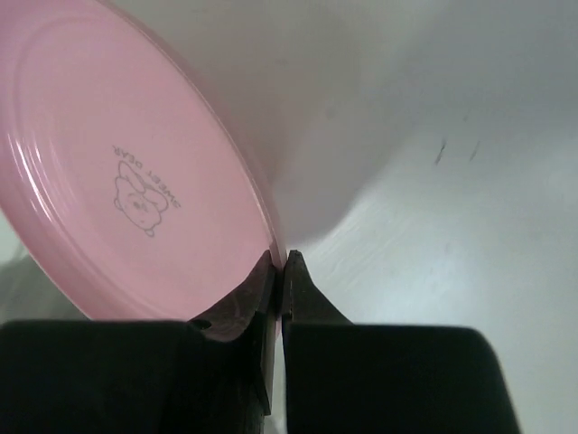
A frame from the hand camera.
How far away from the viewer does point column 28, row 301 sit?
37.0 centimetres

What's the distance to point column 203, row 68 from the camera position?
22.4 centimetres

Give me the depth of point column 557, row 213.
19.7 centimetres

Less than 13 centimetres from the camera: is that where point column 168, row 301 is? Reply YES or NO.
NO

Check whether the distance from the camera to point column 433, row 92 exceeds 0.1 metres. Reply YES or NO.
YES

